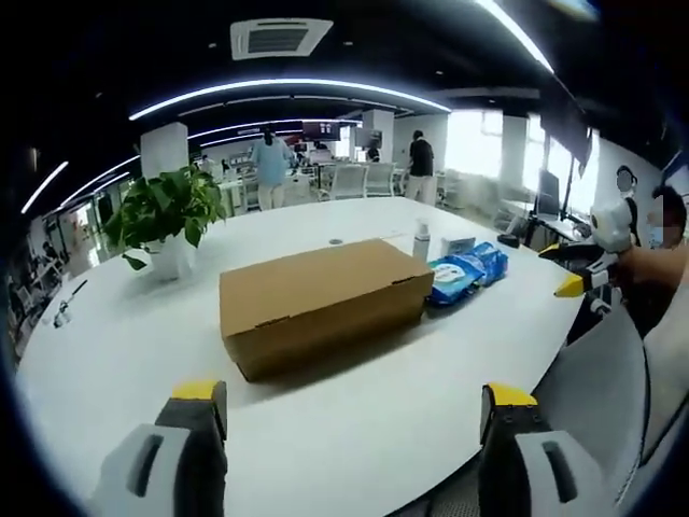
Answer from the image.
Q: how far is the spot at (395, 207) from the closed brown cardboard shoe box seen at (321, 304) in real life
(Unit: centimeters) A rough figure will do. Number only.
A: 93
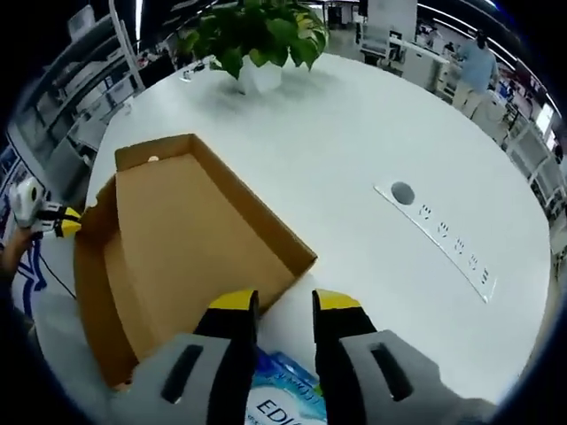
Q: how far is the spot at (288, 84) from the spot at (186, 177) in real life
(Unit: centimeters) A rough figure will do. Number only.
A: 41
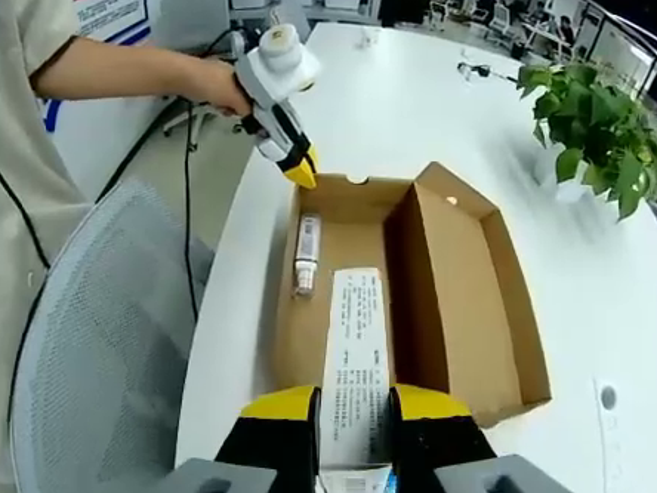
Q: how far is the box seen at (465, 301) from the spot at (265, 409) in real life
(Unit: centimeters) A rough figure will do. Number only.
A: 29
